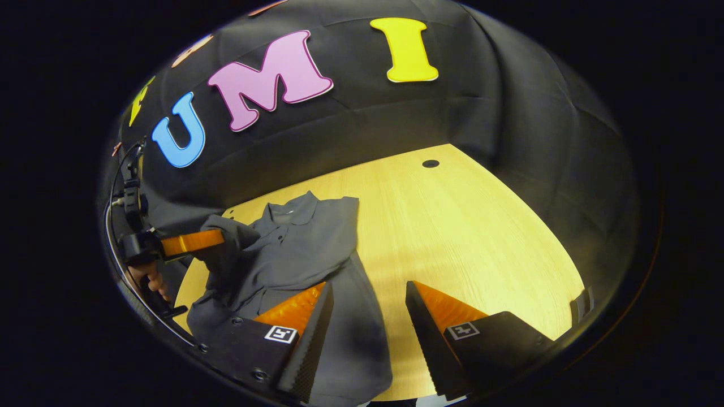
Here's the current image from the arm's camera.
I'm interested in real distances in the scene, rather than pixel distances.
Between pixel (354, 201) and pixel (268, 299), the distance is 32.1 cm.
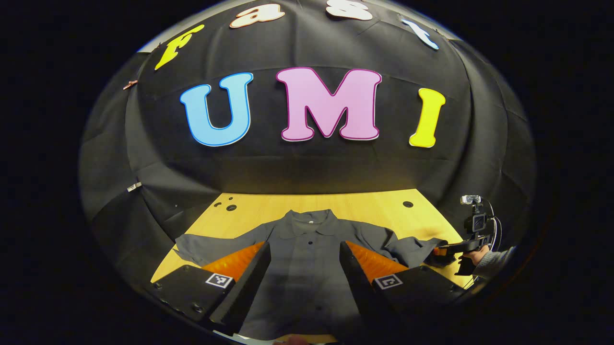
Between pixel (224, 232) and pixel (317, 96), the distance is 67.6 cm.
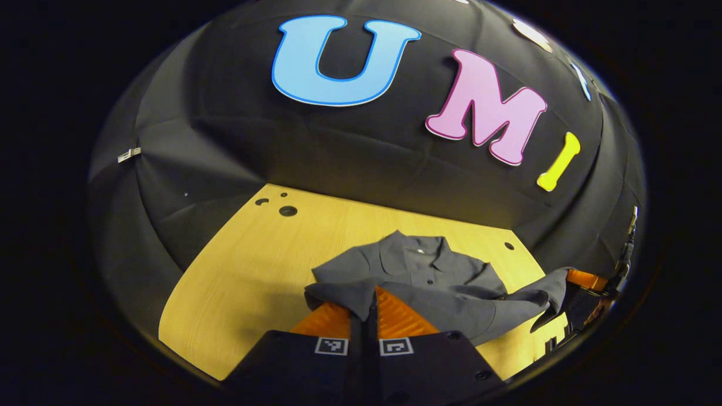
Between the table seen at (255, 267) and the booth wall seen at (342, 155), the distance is 38.4 cm.
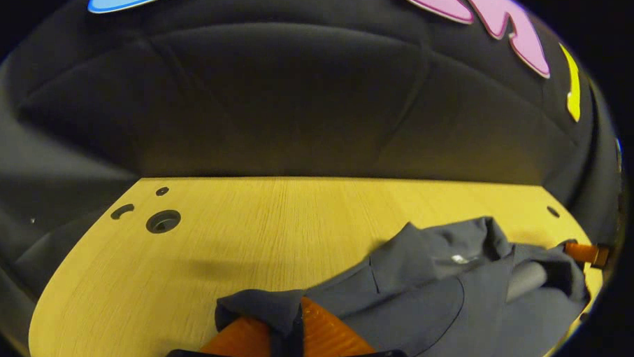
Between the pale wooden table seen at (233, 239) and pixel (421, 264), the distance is 21.4 cm.
